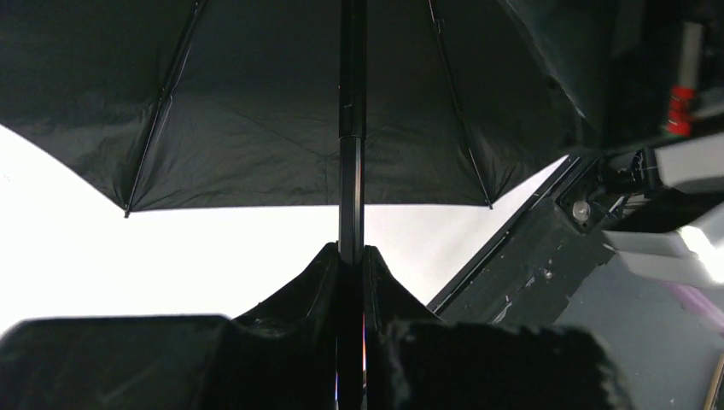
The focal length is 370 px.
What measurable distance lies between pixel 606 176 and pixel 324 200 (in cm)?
40.9

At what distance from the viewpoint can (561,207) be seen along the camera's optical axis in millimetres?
536

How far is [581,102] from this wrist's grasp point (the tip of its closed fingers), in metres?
0.142

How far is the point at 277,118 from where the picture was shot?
16.69 inches

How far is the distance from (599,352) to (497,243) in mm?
510

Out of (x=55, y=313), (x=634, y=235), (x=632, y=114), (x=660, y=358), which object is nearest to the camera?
(x=634, y=235)

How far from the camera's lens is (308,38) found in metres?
0.408

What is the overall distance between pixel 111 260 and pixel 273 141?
22.2 cm

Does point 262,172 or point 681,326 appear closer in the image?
point 262,172

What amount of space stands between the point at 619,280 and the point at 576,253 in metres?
0.090

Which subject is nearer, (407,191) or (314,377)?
(314,377)

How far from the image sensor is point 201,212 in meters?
0.429

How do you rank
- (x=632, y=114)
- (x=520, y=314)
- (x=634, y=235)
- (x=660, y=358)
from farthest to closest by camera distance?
1. (x=660, y=358)
2. (x=520, y=314)
3. (x=632, y=114)
4. (x=634, y=235)

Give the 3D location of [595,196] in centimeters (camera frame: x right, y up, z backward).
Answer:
(33.8, 2.0, -54.4)

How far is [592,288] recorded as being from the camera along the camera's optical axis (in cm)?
54.4

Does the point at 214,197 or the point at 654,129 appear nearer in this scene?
the point at 654,129

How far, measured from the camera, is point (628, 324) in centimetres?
55.8

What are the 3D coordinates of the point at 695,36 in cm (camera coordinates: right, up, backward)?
(12.9, 6.8, -14.5)

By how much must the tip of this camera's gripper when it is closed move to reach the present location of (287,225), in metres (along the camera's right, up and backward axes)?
(-0.092, -0.004, -0.301)

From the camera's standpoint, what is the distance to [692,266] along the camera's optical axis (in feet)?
0.429

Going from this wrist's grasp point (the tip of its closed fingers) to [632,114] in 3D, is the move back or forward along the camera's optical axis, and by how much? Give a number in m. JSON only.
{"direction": "forward", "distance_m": 0.024}

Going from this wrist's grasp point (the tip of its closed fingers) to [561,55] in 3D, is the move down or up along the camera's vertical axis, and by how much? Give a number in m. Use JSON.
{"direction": "up", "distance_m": 0.094}

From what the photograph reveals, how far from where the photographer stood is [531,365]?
31mm

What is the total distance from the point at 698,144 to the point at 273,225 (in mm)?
390

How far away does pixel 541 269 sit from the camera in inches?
20.60

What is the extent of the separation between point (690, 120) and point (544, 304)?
425 mm

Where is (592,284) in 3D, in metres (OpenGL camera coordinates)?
(0.333, -0.112, -0.544)
